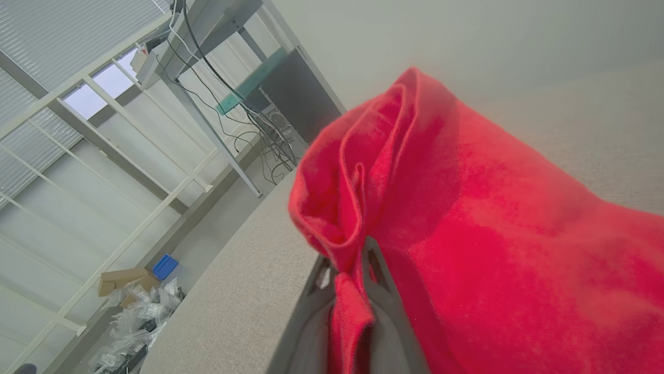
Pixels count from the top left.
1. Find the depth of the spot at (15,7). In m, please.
1.70
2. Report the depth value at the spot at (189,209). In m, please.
2.01
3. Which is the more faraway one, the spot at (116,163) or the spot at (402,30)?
spot at (116,163)
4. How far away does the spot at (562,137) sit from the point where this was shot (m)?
0.24
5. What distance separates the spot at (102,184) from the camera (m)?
1.82
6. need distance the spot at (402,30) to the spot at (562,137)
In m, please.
0.46
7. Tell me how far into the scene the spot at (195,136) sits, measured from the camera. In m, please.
2.20
